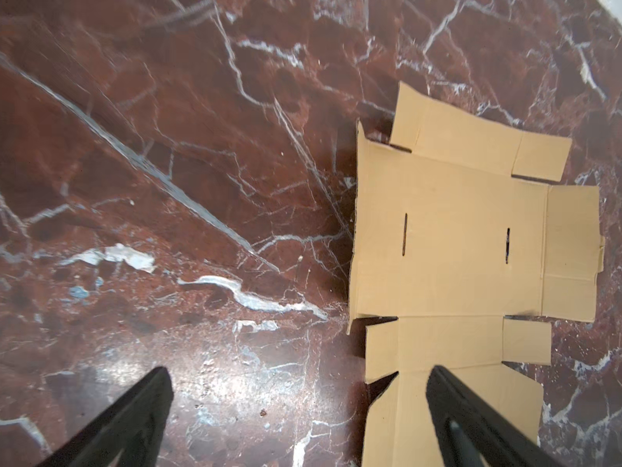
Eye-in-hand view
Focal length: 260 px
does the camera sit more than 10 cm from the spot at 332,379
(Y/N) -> Y.
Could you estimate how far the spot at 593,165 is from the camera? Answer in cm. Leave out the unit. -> 38.1
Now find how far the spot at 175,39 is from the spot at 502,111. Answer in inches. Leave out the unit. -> 13.6
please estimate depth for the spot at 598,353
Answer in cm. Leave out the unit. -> 38.9
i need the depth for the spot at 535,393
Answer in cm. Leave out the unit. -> 31.1
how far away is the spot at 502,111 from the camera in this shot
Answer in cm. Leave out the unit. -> 31.5
